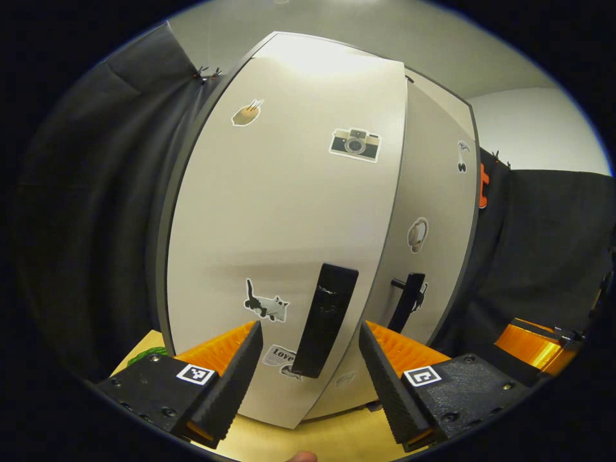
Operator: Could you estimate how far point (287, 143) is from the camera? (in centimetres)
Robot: 15.9 centimetres
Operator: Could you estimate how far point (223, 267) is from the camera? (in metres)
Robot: 0.169 metres
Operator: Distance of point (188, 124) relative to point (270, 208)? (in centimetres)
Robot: 81.4 centimetres
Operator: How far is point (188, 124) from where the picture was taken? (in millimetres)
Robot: 631 millimetres
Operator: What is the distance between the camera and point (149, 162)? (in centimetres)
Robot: 53.5 centimetres
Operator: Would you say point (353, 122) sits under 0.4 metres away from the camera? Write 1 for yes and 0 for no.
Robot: 1
